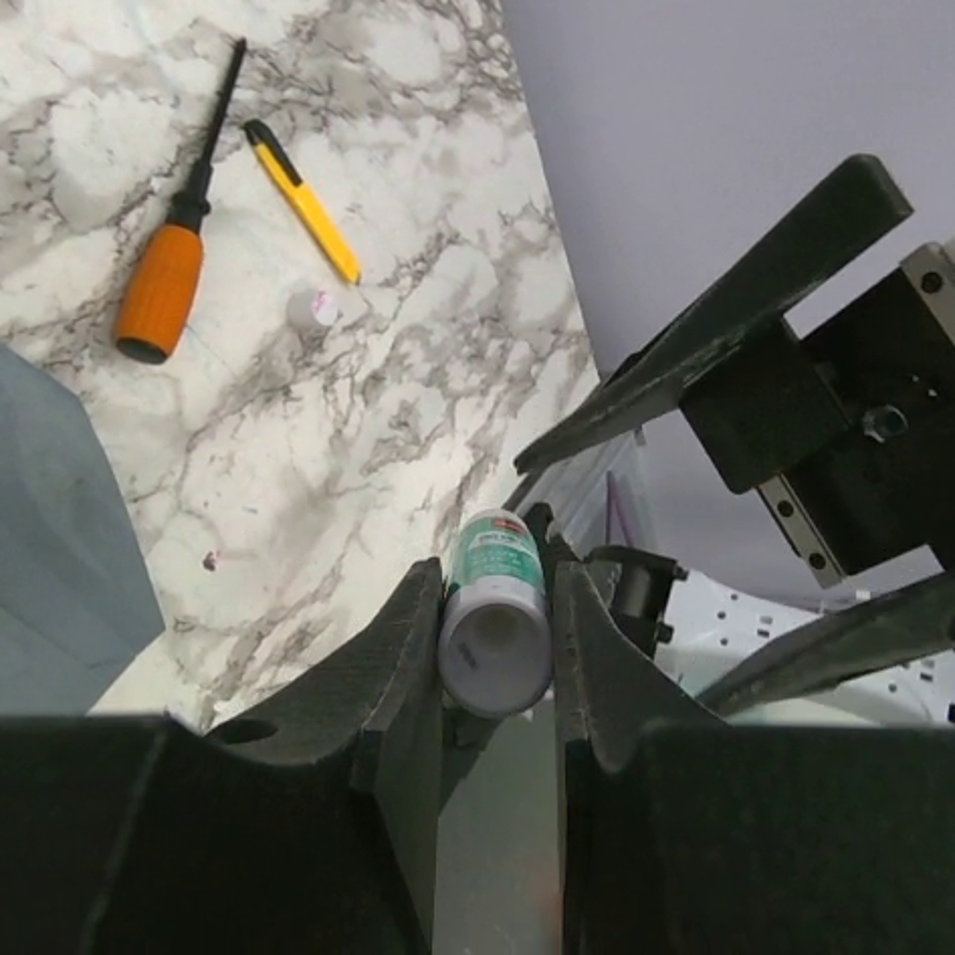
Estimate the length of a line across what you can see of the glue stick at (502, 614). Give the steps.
True size ≈ 1.6 cm
Edges: (445, 614), (546, 614)
Apparent size = 546 - 445 = 101 px
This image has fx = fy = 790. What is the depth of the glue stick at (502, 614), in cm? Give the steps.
Depth = focal length * true size / apparent size = 790 * 1.6 / 101 = 12.5 cm
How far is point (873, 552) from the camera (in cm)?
24.4
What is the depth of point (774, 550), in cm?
87.8
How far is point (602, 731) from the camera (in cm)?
7.2
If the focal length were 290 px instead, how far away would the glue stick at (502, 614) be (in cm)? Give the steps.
Depth = focal length * true size / apparent size = 290 * 1.6 / 101 = 4.6 cm
